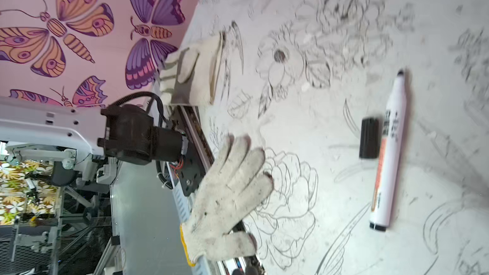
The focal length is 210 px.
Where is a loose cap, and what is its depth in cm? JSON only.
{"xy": [369, 138], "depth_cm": 18.9}
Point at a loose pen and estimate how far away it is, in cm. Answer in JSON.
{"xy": [388, 151], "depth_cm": 17.6}
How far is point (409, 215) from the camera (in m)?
0.171
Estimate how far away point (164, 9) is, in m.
0.544
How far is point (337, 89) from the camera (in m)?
0.225
